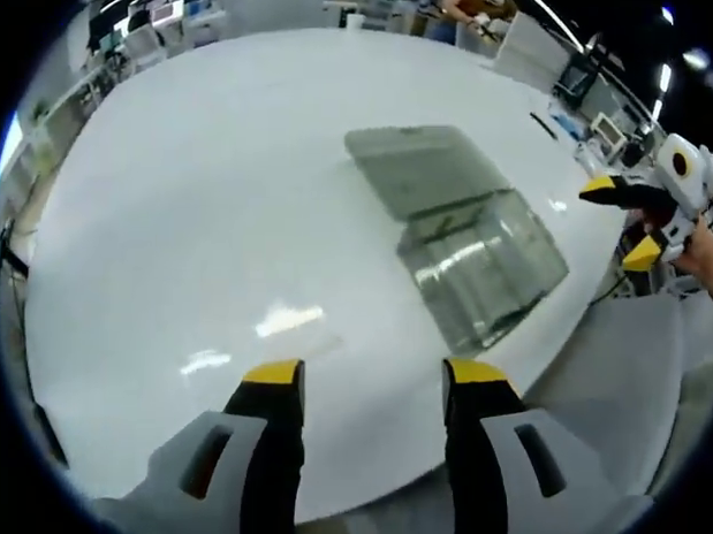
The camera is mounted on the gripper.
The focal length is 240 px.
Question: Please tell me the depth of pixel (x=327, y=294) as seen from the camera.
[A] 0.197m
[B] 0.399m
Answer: [A] 0.197m

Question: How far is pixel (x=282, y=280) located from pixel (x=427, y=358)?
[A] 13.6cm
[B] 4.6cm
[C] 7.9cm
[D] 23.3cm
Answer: [A] 13.6cm

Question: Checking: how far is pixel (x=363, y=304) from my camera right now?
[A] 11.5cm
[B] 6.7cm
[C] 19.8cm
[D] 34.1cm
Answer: [C] 19.8cm

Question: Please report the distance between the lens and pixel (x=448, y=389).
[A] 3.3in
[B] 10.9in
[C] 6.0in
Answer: [A] 3.3in

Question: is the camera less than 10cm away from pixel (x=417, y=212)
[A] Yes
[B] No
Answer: [B] No

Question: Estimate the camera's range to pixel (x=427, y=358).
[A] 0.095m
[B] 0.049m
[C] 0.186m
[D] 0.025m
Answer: [C] 0.186m

